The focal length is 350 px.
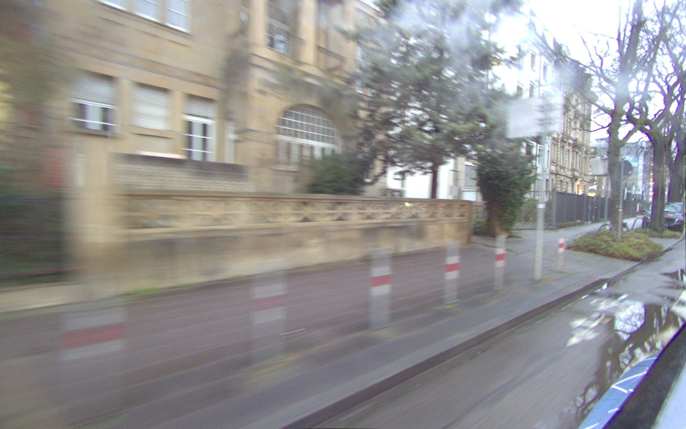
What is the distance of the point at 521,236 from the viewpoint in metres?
14.1

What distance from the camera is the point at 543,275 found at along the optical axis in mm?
7121

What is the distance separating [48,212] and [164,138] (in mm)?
6892

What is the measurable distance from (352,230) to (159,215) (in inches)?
156

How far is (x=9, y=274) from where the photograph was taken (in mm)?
4012

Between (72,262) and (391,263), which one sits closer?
(72,262)

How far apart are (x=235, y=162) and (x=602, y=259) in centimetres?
1067

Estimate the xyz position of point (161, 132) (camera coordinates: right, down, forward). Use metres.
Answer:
(-5.24, -2.23, 10.51)

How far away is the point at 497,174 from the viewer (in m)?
13.3

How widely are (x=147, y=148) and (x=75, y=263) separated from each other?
6.78 meters

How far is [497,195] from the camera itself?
13.7m

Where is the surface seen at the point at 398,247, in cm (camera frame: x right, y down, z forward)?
(151, 90, 892)

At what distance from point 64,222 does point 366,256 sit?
5.54 m

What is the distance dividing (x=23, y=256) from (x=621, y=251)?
1396 cm

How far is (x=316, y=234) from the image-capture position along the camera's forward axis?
700 centimetres

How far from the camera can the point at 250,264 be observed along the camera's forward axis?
19.6 feet

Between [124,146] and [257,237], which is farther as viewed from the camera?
[124,146]

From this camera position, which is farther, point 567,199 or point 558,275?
point 567,199

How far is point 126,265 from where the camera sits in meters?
4.71

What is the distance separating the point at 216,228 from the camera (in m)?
5.56

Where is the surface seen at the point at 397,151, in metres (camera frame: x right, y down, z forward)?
(1.70, -1.65, 10.26)

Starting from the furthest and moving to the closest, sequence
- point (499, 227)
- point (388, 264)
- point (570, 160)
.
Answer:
point (570, 160), point (499, 227), point (388, 264)

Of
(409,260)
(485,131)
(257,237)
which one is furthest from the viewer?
(485,131)
